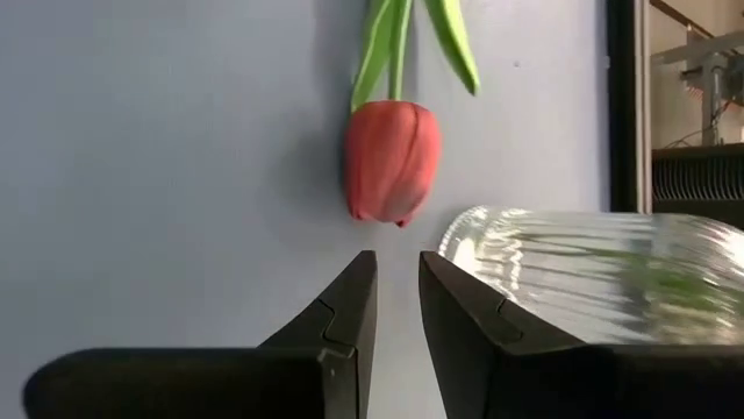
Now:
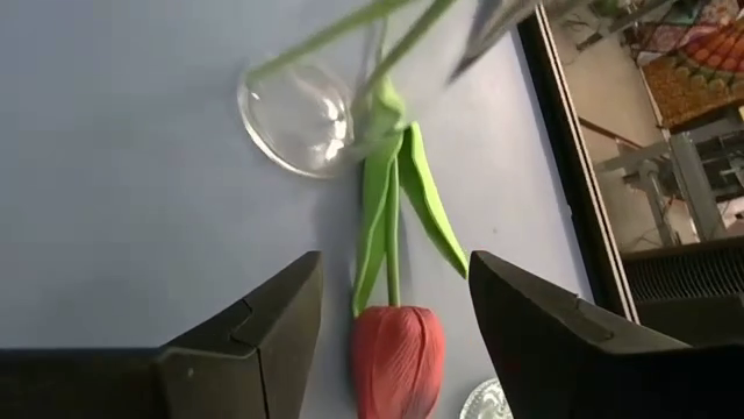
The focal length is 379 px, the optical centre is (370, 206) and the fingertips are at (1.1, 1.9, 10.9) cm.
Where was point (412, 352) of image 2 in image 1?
[403, 143]
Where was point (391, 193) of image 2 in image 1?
out of view
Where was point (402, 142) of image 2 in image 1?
out of view
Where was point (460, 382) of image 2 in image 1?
[450, 205]
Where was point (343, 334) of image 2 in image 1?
[338, 131]
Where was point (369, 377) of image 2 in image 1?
[358, 166]
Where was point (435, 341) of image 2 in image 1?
[429, 138]
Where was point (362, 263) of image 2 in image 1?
[363, 57]
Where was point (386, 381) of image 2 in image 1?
[374, 169]
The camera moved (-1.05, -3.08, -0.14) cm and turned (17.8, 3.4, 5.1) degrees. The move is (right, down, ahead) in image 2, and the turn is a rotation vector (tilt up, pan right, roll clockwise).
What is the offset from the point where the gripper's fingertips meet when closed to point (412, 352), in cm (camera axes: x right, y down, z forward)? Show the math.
Same point in image 1: (403, 143)
Lens distortion: small
With the camera's turn undone = (403, 143) rotated by (-17.8, -3.4, -5.1) degrees = (380, 260)
Disparity in y = 260 - 352 = -92 px
Pixels from centre = 260 - 206 = 54 px
Depth = (focal length * move down - pixels from centre * move ahead) / disparity = (379 * (-3.08) - 54 * (-0.14)) / (-92) = (-1167.32 - (-7.56)) / (-92) = -1159.76 / (-92) = 12.6 cm
Right of the camera = (x - centre x) * depth / focal length = (412 - 370) * 12.6 / 379 = 1.4 cm
Down from the camera = (y - centre y) * depth / focal length = (352 - 206) * 12.6 / 379 = 4.9 cm
Offset = (right, down, depth) - fingertips = (1.4, 4.9, 12.6) - (1.1, 1.9, 10.9) = (0.3, 3.0, 1.7) cm
Between the fingers? no
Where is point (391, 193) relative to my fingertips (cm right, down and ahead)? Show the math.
Same point in image 1: out of view, so can't triangulate
Estimated depth: about 16.3 cm
Right of the camera = (x - centre x) * depth / focal length = (391 - 370) * 16.3 / 379 = 0.9 cm
Down from the camera = (y - centre y) * depth / focal length = (193 - 206) * 16.3 / 379 = -0.6 cm
Offset = (right, down, depth) - fingertips = (0.9, -0.6, 16.3) - (1.1, 1.9, 10.9) = (-0.2, -2.5, 5.4) cm
Between the fingers? no
